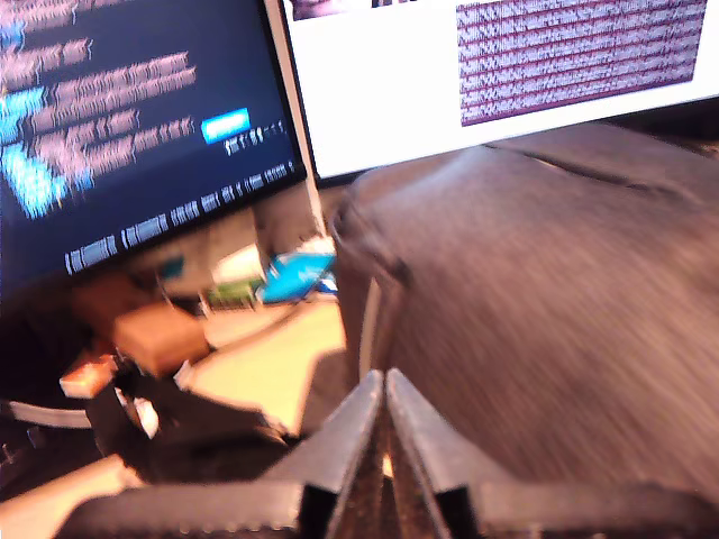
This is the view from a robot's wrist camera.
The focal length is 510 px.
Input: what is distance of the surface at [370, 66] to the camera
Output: 0.485 metres
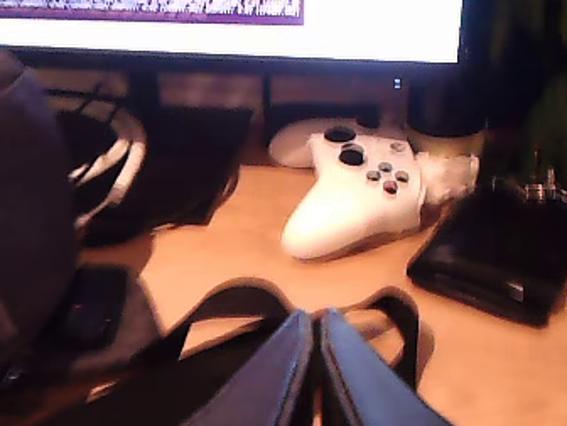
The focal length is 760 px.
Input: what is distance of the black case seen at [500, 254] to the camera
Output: 0.513 metres
